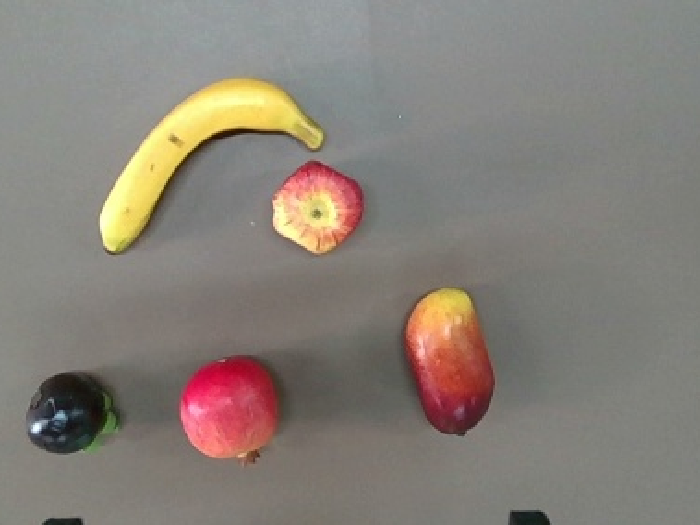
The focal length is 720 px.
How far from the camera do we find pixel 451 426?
1.912ft

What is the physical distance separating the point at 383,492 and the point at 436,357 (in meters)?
0.156

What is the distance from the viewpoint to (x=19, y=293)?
584 mm

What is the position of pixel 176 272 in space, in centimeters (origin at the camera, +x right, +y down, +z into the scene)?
(-14.3, 0.8, 58.8)

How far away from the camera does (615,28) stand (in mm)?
565

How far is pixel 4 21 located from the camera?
539 millimetres

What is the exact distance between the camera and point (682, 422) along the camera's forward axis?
2.108ft

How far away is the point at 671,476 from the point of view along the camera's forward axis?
65.4cm

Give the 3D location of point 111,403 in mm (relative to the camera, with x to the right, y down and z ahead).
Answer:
(-201, 119, 603)

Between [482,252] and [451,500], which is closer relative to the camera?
[482,252]

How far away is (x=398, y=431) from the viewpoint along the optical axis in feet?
2.067

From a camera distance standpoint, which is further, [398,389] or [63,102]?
[398,389]

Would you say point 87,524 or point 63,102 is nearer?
point 63,102

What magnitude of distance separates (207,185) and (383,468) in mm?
290

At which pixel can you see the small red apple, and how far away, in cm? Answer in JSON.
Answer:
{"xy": [318, 207], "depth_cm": 52.0}

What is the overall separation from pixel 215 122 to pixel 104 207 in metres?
0.112

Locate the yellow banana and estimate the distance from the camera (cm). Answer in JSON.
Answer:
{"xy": [170, 146], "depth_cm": 52.8}

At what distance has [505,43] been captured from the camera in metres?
0.563

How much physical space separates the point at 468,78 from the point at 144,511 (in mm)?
463
